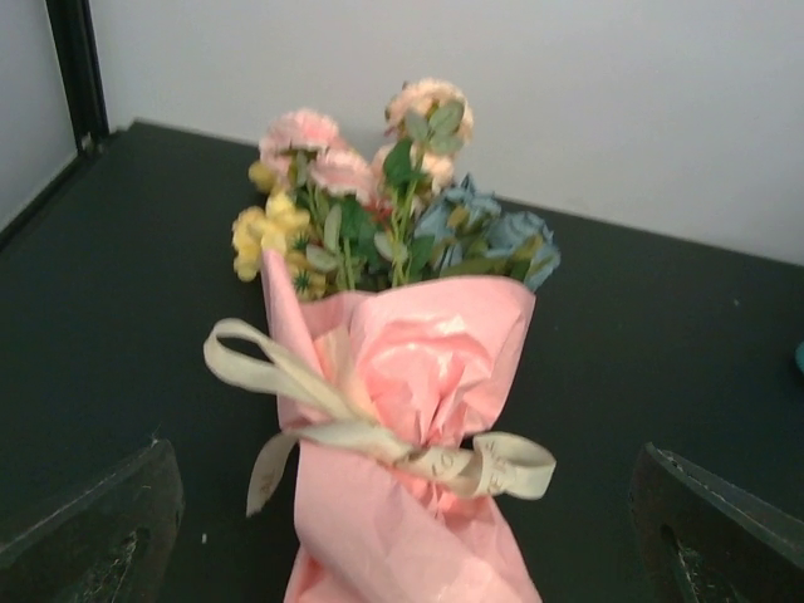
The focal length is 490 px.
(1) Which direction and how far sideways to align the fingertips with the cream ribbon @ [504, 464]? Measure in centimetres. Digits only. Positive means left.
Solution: -5.8
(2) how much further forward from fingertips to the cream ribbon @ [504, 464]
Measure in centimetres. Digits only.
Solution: 15.3
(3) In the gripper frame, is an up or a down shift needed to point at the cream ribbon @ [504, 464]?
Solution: down
